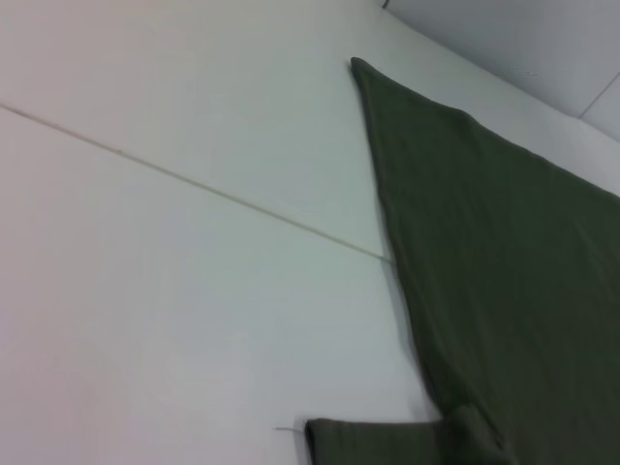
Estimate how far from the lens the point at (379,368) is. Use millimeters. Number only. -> 296
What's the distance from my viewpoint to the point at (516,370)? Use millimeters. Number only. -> 349
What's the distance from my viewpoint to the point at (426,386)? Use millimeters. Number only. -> 303
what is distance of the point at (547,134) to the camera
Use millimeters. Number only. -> 799
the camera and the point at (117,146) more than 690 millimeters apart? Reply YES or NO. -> NO.
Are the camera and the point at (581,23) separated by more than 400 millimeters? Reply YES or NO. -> YES.
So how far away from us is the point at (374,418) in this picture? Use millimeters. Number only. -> 269
